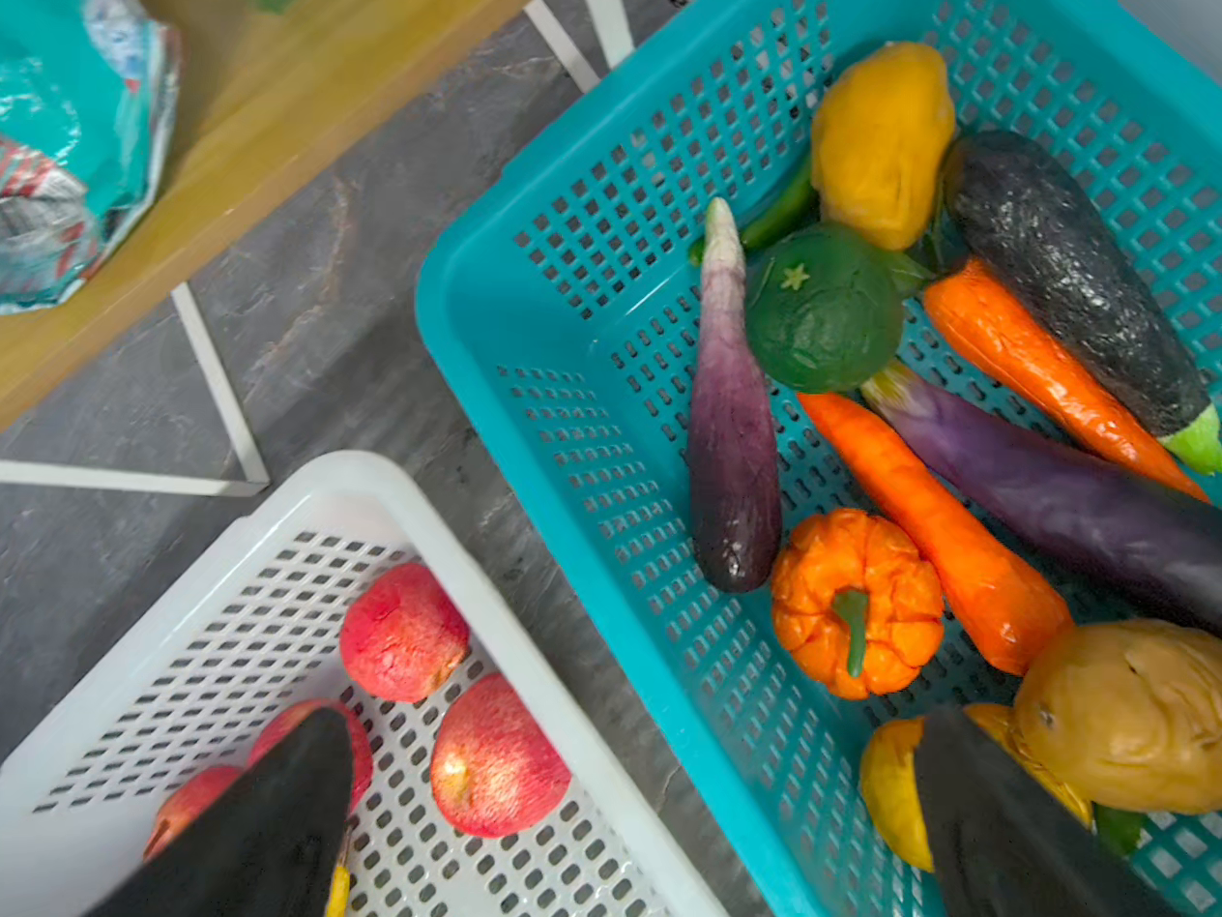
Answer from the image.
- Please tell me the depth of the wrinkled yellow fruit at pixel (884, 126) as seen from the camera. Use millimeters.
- 268 mm
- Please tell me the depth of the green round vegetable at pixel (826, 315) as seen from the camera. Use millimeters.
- 256 mm
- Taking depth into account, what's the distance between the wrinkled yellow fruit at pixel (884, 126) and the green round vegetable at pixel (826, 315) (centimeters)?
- 7.9 cm
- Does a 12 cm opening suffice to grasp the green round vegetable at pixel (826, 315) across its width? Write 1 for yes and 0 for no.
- 1
